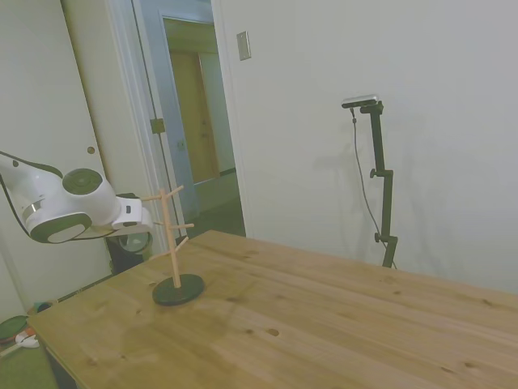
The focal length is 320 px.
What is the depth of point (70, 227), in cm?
64.7
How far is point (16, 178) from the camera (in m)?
0.641
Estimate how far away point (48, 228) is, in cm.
62.7
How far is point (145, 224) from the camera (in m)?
0.807
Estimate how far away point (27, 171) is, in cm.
64.8
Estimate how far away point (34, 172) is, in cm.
66.2
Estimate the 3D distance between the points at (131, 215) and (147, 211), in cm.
6.2
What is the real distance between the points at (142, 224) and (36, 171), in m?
0.255
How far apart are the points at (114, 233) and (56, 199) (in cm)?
22.5
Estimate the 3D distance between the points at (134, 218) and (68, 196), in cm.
17.5
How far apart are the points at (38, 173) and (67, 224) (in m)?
0.133
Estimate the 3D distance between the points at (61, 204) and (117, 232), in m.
0.220
